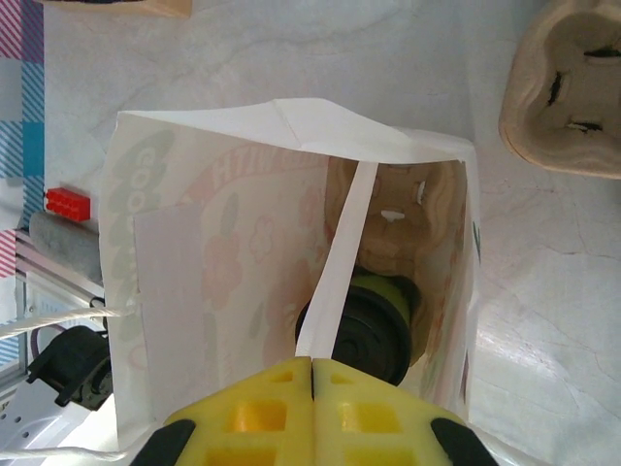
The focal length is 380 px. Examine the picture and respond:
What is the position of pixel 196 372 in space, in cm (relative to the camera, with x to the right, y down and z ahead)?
(-6.0, 7.5, 20.7)

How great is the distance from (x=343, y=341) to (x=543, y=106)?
0.212 meters

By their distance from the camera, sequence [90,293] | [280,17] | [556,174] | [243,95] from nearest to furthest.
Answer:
[556,174]
[280,17]
[243,95]
[90,293]

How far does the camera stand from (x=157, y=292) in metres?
0.171

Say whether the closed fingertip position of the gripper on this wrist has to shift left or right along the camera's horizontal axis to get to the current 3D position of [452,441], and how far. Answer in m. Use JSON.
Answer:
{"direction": "right", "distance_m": 0.021}

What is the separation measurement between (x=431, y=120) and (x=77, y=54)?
0.452 metres

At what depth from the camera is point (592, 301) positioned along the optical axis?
1.027 ft

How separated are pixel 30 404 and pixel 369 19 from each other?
19.54 inches

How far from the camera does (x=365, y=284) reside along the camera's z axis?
0.297 meters

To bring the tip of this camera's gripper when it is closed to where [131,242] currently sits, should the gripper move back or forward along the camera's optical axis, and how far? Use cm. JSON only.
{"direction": "forward", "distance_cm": 6.1}

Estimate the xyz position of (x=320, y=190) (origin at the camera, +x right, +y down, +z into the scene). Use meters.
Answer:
(0.013, -0.037, 0.325)

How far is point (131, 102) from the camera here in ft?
1.532

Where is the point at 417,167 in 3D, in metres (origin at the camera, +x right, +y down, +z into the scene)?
(0.100, -0.060, 0.342)

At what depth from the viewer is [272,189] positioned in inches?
9.95

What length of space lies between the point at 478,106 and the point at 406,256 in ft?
0.458

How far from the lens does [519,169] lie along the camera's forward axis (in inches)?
12.37

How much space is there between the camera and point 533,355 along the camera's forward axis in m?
0.341

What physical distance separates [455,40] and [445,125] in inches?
2.69

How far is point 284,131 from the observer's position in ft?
0.393

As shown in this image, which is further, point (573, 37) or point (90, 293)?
point (90, 293)

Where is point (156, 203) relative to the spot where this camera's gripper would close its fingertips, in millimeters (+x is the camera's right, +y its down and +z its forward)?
(-65, -48, 69)

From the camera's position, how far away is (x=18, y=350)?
27.39 inches

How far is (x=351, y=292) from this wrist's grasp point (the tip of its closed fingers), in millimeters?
186

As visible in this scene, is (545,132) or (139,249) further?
(545,132)

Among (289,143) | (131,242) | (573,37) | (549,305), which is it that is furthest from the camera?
(549,305)

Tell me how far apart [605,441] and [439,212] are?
0.821 feet

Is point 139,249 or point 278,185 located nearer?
point 139,249
